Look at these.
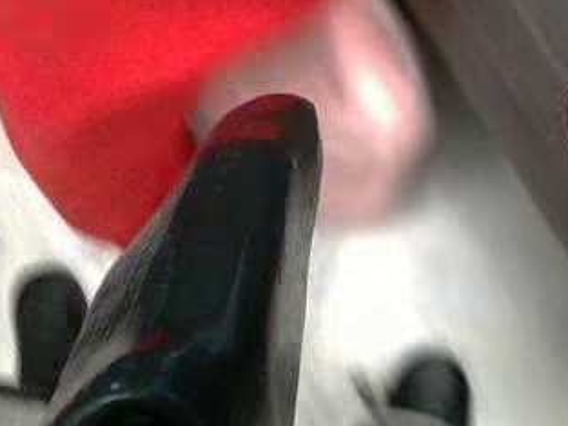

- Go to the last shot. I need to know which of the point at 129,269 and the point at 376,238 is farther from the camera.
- the point at 376,238
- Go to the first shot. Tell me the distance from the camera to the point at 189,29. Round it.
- 10 inches
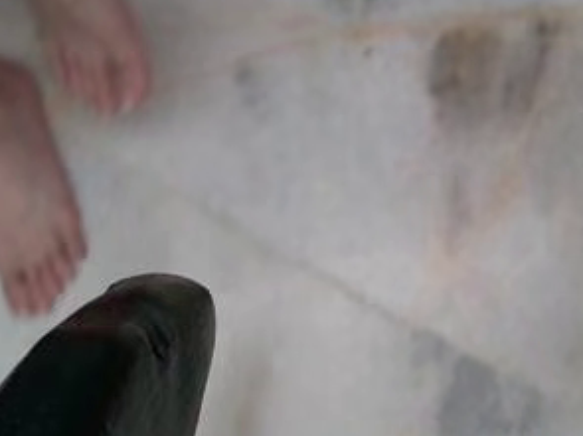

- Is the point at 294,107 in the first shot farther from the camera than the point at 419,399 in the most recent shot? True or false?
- false
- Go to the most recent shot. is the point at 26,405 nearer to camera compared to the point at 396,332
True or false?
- true
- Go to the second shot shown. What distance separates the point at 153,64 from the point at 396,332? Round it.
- 12 inches
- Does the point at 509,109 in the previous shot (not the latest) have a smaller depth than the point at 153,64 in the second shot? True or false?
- true
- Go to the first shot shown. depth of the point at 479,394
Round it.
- 24 inches
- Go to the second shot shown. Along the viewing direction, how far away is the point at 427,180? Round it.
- 25 inches
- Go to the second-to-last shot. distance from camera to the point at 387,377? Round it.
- 24 inches
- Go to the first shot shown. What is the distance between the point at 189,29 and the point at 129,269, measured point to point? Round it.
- 8 inches
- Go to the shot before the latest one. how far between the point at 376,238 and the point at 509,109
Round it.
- 13 inches
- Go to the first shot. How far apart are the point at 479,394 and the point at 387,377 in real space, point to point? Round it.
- 3 inches
